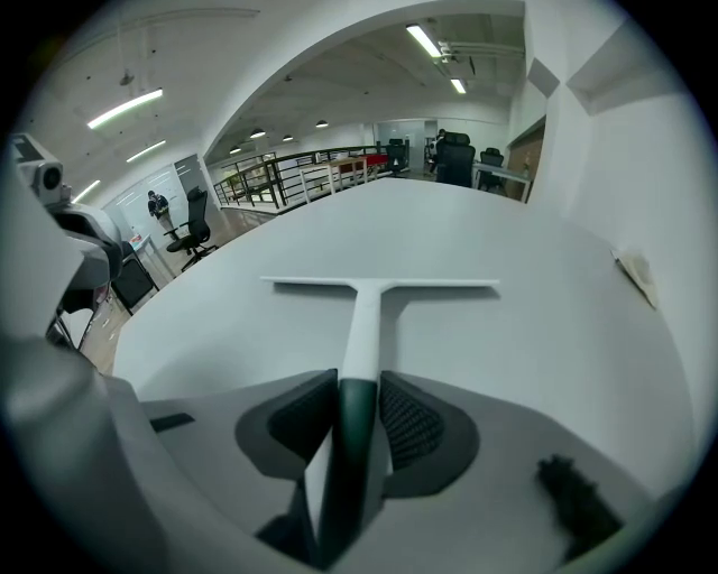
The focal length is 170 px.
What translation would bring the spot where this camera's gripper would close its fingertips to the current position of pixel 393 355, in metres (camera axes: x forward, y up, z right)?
(0.013, 0.004, 0.030)

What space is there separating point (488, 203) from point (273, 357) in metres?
0.58

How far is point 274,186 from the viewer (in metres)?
2.90

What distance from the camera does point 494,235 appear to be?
0.24m

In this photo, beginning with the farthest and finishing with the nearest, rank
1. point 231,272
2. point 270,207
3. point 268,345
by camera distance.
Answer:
point 270,207 → point 231,272 → point 268,345

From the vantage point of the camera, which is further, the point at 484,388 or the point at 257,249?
the point at 257,249

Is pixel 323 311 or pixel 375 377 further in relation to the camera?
pixel 323 311

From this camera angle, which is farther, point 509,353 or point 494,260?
point 494,260

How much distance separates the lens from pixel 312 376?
0.286 feet

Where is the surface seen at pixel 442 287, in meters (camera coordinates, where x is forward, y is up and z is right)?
(0.165, 0.002, 0.083)

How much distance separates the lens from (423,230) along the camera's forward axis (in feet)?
0.87

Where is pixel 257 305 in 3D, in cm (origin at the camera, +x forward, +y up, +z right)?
(17.1, -1.8, -11.5)

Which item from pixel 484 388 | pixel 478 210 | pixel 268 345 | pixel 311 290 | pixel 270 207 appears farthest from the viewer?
pixel 270 207

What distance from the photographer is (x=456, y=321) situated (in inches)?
5.28

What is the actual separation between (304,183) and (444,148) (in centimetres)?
249.6

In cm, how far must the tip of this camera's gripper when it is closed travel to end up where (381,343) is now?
3.3

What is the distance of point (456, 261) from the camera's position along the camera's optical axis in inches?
7.66

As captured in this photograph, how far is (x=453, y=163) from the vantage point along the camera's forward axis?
1666 millimetres

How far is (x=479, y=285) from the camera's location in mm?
150

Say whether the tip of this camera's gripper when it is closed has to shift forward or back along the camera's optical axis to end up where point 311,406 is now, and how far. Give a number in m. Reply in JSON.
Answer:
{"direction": "back", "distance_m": 0.035}

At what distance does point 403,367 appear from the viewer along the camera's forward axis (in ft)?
0.37

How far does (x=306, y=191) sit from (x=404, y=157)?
9.102ft

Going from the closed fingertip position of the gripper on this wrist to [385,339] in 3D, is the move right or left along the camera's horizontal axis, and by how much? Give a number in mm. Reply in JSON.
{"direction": "right", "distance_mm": 26}

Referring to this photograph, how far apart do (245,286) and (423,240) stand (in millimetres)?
258

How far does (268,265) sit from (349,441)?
0.24m

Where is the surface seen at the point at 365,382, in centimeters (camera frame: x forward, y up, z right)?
(9.0, -5.4, 0.2)

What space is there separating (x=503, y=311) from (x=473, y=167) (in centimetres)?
258.3
